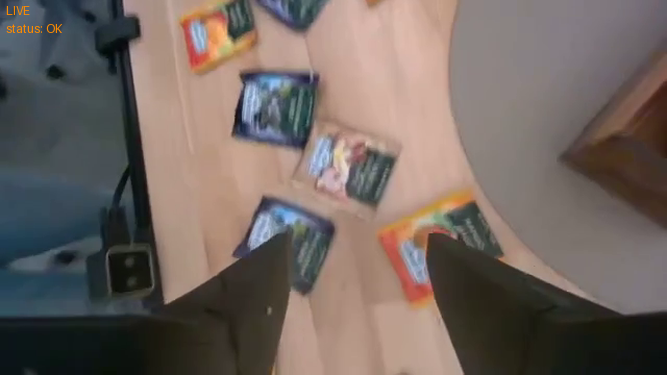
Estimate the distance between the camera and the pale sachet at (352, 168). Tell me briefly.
Estimated at 27.1 centimeters.
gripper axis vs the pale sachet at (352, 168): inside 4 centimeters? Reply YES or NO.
YES
